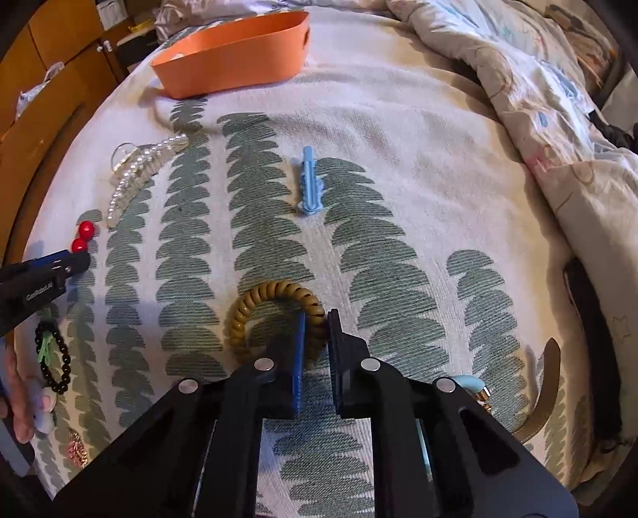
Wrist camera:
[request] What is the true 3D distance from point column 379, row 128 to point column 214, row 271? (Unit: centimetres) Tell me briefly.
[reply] Somewhere around 17.7 centimetres.
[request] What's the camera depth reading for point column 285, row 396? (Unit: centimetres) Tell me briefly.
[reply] About 6.9 centimetres from the camera.
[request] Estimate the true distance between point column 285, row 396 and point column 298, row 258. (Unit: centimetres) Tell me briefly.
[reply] About 8.6 centimetres.
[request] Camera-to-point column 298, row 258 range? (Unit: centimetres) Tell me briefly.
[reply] The camera is 14.4 centimetres from point column 298, row 258.
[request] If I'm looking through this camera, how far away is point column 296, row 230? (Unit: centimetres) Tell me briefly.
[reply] 15.3 centimetres or so.
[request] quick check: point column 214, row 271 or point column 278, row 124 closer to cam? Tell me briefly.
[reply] Point column 214, row 271.
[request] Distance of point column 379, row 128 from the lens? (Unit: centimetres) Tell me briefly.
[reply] Point column 379, row 128 sits about 19.1 centimetres away.
